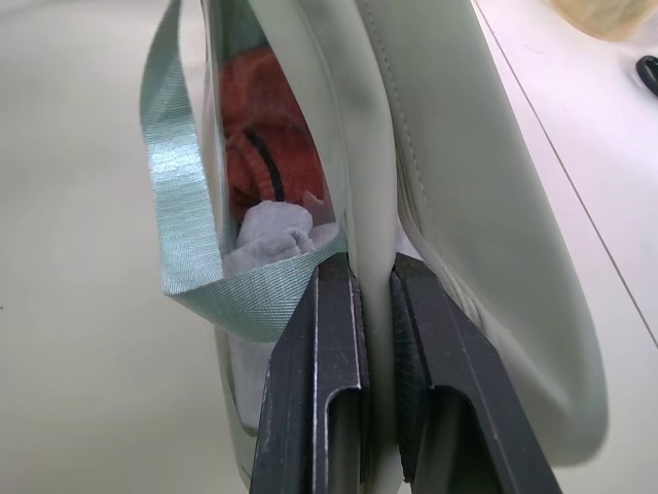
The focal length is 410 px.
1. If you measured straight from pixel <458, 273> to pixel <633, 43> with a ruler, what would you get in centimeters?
Estimated: 52.7 centimetres.
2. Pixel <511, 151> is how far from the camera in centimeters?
That's 9.8 centimetres.
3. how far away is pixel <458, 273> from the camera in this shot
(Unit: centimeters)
Its depth is about 9.8 centimetres.
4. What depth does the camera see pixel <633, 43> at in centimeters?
That's 44.9 centimetres.
